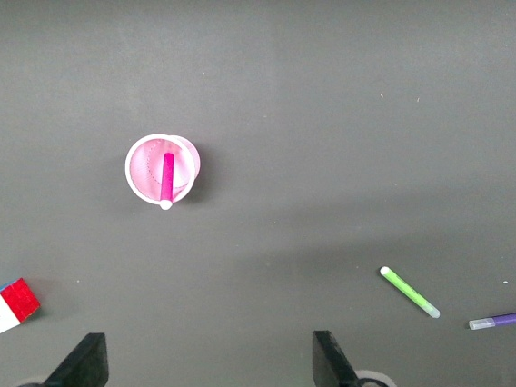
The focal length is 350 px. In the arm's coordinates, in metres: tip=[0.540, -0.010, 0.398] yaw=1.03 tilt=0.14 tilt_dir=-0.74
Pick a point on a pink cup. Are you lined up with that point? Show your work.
Pink cup: pixel (151, 172)
Spot straight below the gripper: (234, 203)
Error right in the picture ~ -0.126 m
Error up in the picture ~ 0.053 m
Picture right, in the arm's axes = (cos(yaw), sin(yaw)) = (cos(1.03), sin(1.03)) = (0.515, 0.857)
Picture up, in the arm's axes = (-sin(yaw), cos(yaw)) = (-0.857, 0.515)
Move = error right * picture right + error up * picture up = -0.126 * (0.515, 0.857) + 0.053 * (-0.857, 0.515) = (-0.110, -0.081) m
New position = tip + move = (0.540, -0.010) + (-0.110, -0.081) = (0.430, -0.091) m
Distance to move = sqrt((-0.110)**2 + (-0.081)**2) = 0.137 m
Lined up (within 0.02 m)? 0.137 >= 0.02, so no
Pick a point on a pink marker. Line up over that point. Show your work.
Pink marker: pixel (167, 186)
Spot straight below the gripper: (234, 203)
Error right in the picture ~ -0.084 m
Error up in the picture ~ 0.041 m
Picture right, in the arm's axes = (cos(yaw), sin(yaw)) = (cos(1.03), sin(1.03)) = (0.515, 0.857)
Picture up, in the arm's axes = (-sin(yaw), cos(yaw)) = (-0.857, 0.515)
Move = error right * picture right + error up * picture up = -0.084 * (0.515, 0.857) + 0.041 * (-0.857, 0.515) = (-0.078, -0.051) m
New position = tip + move = (0.540, -0.010) + (-0.078, -0.051) = (0.462, -0.061) m
Distance to move = sqrt((-0.078)**2 + (-0.051)**2) = 0.093 m
Lined up to begin with (within 0.02 m)? 0.093 >= 0.02, so no
